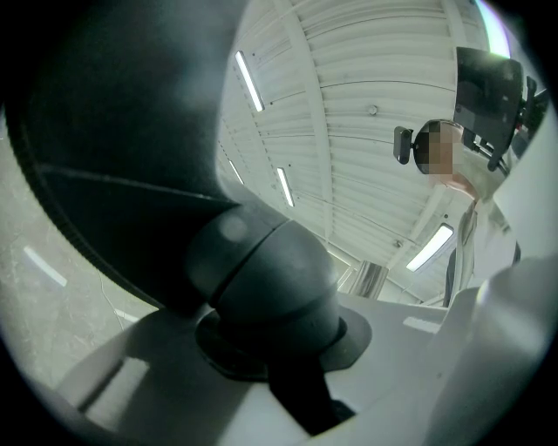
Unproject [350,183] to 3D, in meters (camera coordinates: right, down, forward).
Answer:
(1.232, -0.647, 2.040)

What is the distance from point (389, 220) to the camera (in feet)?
5.933

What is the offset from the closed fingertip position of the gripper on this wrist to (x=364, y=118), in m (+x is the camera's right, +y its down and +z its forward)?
(1.060, -1.324, 1.083)

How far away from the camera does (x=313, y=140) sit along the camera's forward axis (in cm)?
202.7

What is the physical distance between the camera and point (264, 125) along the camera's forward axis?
257.2 cm

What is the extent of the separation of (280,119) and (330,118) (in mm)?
1098

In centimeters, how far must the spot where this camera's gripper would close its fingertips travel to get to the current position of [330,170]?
241.2

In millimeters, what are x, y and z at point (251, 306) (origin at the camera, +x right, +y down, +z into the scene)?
(-18, 58, 80)

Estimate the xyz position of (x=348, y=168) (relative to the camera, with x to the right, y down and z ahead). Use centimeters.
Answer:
(113.0, -84.7, 188.6)

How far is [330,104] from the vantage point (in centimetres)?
136.9

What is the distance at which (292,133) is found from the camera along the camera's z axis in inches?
88.13

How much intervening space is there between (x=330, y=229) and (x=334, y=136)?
221.5 centimetres

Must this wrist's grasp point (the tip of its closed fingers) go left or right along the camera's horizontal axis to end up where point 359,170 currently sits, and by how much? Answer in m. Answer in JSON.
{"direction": "right", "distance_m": 1.239}

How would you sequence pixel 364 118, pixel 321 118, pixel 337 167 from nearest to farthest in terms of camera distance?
pixel 364 118 → pixel 321 118 → pixel 337 167

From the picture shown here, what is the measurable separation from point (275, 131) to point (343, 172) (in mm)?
1661

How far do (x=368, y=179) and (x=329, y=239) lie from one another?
6.797 ft

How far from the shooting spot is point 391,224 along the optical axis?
1.801m

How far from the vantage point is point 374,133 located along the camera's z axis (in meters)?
1.241

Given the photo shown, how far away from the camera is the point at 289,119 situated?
2050 mm

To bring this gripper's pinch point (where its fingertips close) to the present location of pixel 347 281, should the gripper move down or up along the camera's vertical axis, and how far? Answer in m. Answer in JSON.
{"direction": "down", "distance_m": 1.452}

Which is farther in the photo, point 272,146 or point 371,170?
point 272,146

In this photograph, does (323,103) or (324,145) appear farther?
(324,145)

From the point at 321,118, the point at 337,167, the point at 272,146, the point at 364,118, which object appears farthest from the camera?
the point at 272,146

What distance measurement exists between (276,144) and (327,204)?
1.767 m

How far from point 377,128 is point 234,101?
3219 mm

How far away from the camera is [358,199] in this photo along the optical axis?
209.8 cm

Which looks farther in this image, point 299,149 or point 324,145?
point 299,149
